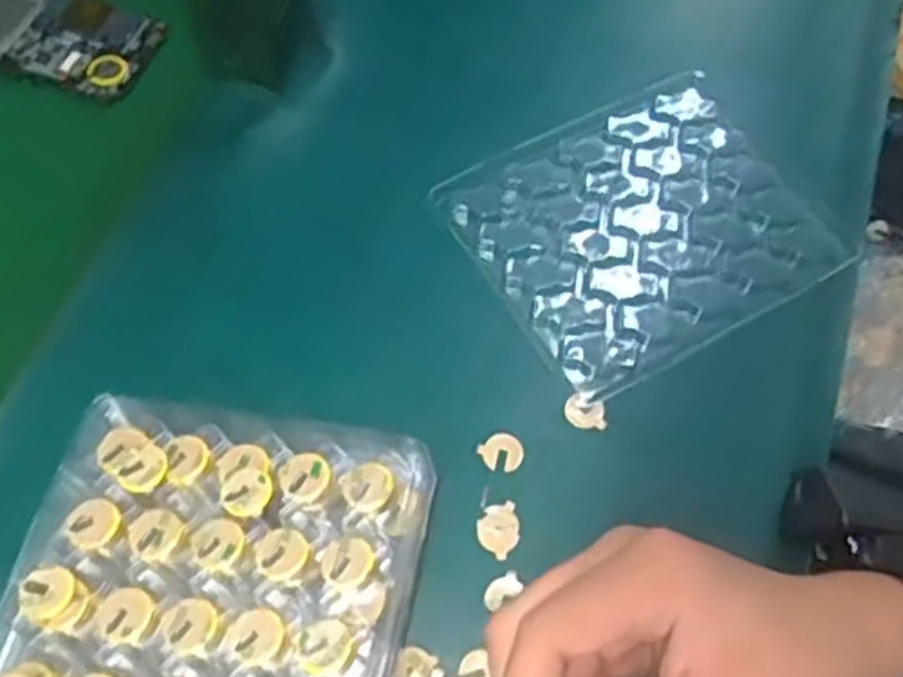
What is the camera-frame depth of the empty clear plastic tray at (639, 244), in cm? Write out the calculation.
Opposite edges: (508, 312), (773, 165)
Physical size parallel to the image plane ≈ 15.4 cm
Size in the image = √((773 - 508)² + (312 - 165)²) = 303 px
Focal length ≈ 880 px
Depth = focal length × physical size / size in the image = 880 × 15.4 / 303 = 44.7 cm
